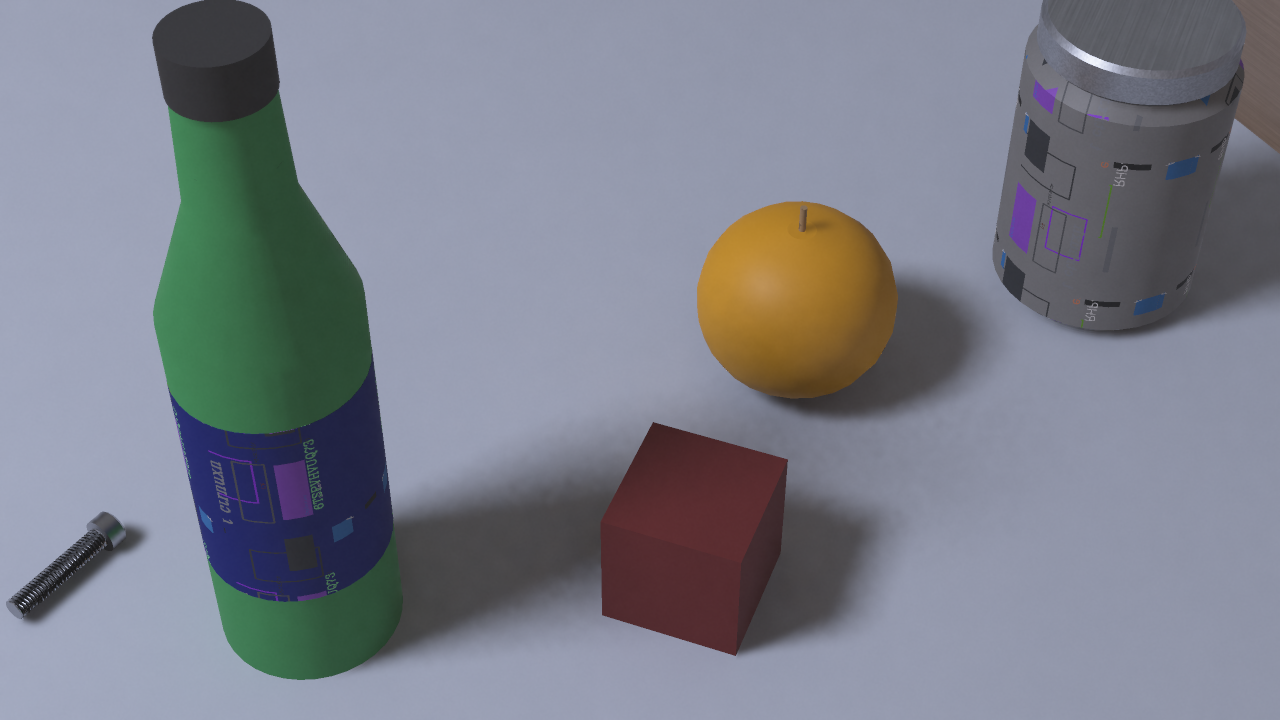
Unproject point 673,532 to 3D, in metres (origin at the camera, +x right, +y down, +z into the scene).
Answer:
(0.011, 0.054, 0.635)

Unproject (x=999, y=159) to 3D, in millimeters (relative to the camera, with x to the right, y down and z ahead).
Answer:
(150, -84, 845)

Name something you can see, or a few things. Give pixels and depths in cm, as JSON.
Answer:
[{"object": "cube", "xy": [692, 537], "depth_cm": 63.4}, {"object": "bottle", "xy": [269, 366], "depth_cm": 55.5}]

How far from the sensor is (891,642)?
663mm

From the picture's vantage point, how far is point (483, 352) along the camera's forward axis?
0.761m

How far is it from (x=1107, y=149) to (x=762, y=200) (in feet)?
0.543

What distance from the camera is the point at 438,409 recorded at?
2.427 feet

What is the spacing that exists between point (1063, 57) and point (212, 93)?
1.052 ft

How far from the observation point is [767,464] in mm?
656

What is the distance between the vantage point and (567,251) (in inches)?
31.60

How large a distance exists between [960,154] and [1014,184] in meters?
0.099

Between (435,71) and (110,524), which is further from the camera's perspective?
(435,71)

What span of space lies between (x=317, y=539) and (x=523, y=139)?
0.291m

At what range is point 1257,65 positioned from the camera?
1.112 m

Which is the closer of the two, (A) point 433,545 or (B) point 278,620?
(B) point 278,620

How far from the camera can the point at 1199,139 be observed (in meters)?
0.705

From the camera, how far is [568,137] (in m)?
0.855

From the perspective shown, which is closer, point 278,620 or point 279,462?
point 279,462
